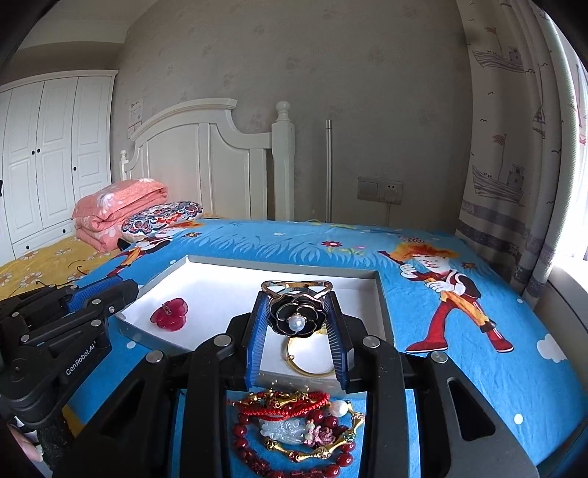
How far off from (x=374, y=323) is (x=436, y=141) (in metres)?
0.77

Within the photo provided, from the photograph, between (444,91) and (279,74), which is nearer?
(444,91)

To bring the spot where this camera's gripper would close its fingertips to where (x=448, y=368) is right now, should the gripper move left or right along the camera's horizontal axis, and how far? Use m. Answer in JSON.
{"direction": "right", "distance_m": 0.051}

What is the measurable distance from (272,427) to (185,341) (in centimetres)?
14.0

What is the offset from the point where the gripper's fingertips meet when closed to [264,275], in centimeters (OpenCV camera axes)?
(-4.6, 1.0, 19.0)

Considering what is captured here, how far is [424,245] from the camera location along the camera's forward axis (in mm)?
457

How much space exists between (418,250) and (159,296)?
48.2 centimetres

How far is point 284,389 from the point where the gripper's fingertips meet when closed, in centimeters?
8.5

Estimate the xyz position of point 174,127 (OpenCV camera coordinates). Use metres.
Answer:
(-0.703, -0.670, 1.058)

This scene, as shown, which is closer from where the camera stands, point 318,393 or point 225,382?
point 225,382

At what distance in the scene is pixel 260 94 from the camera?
0.87 meters

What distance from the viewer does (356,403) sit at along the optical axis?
0.479 ft

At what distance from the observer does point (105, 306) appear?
0.11 metres

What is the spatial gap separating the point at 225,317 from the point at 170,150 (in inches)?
49.95

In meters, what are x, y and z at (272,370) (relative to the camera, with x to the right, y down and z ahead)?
(-0.021, 0.115, 0.181)

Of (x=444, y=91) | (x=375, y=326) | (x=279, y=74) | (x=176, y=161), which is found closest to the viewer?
(x=375, y=326)

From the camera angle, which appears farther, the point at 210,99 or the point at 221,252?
the point at 210,99

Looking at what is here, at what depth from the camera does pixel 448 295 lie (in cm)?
27.5

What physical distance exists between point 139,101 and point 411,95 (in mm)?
1873

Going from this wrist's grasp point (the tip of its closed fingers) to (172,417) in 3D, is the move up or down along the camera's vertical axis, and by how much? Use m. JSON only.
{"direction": "down", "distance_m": 0.019}

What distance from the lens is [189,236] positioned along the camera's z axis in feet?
1.68

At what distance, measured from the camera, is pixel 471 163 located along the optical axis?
0.47 metres

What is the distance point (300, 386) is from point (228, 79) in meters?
1.25

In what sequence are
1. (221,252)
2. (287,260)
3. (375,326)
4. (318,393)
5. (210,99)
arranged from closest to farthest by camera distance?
1. (318,393)
2. (375,326)
3. (287,260)
4. (221,252)
5. (210,99)

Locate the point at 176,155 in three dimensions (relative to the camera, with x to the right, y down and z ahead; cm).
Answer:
(-69.0, -50.6, 111.5)

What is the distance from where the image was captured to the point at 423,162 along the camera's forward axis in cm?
71.1

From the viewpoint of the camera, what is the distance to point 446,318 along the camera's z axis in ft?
0.75
